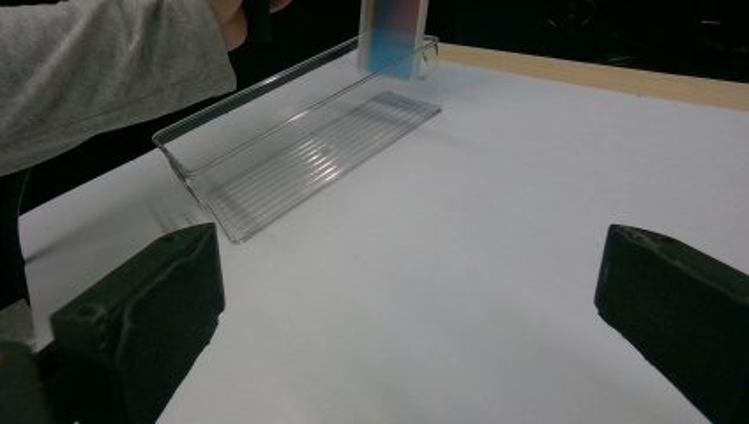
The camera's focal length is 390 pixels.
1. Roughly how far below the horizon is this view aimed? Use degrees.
40
